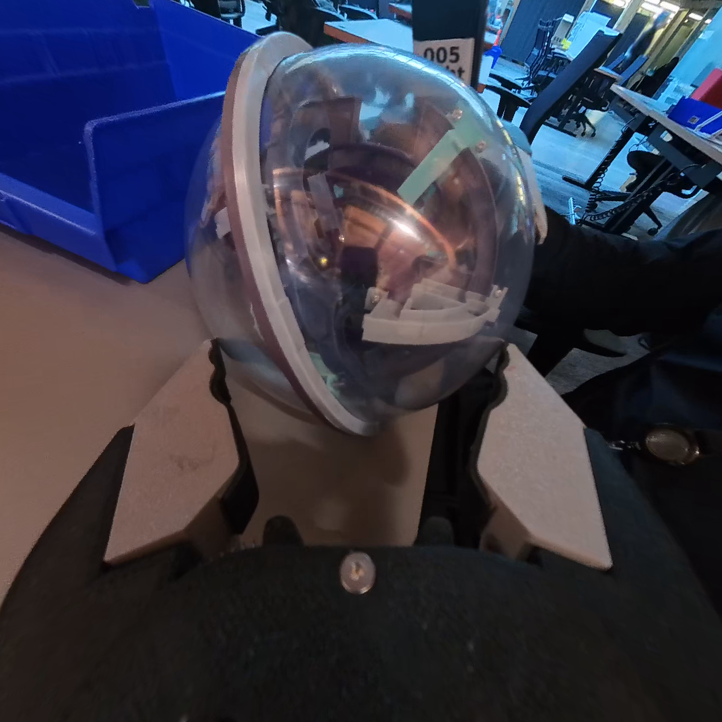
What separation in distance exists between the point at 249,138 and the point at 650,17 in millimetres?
8239

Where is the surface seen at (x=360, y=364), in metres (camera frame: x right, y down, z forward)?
(0.000, 0.001, 0.098)

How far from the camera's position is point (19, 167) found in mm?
262

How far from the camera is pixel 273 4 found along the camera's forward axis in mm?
3405

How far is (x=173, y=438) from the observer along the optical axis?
79 mm

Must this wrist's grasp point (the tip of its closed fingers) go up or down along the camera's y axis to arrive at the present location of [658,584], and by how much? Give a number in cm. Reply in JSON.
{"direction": "down", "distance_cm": 5.3}

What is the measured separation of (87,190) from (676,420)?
525 mm

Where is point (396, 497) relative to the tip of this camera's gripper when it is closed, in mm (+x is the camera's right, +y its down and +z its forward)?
(20, 92, 18)

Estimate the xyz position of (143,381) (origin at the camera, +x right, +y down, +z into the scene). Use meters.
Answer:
(-0.127, 0.012, 0.177)

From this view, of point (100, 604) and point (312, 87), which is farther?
point (312, 87)

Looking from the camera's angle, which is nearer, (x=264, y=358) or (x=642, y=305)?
(x=264, y=358)

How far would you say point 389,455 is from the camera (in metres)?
0.18

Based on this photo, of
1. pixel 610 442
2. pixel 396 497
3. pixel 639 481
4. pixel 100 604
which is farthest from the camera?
pixel 610 442

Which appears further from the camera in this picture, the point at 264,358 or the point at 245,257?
the point at 264,358

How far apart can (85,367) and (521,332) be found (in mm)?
1688

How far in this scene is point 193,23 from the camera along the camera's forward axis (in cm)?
32.0

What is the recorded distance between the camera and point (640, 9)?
4642 mm

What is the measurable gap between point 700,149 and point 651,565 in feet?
8.60

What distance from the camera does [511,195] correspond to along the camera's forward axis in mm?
105

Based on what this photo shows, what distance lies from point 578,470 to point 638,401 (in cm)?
27.8

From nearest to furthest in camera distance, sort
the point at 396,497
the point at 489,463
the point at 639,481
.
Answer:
the point at 489,463, the point at 396,497, the point at 639,481

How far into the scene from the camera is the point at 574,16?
4840 mm

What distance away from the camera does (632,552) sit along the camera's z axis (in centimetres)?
5.6

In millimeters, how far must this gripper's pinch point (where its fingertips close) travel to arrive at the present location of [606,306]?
357

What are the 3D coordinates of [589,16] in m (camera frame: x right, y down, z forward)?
(3.525, -5.319, 4.675)

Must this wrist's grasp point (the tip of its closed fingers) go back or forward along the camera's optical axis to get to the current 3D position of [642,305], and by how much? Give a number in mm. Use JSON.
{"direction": "forward", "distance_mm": 188}

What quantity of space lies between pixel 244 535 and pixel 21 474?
0.342 feet
